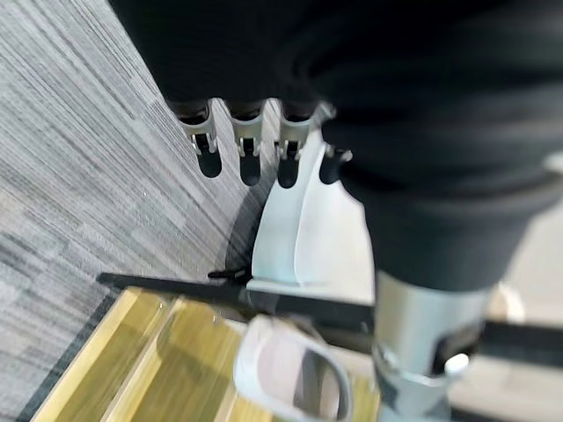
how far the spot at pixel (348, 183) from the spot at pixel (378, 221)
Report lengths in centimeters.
1.2 centimeters.
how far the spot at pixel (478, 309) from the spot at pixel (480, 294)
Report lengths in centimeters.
0.6 centimeters.
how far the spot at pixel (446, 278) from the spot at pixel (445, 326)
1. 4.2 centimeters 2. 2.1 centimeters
2.
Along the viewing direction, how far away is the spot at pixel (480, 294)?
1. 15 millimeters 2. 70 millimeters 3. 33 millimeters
2.
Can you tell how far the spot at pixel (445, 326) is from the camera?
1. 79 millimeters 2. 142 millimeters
1.
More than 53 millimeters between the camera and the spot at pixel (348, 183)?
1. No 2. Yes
2.
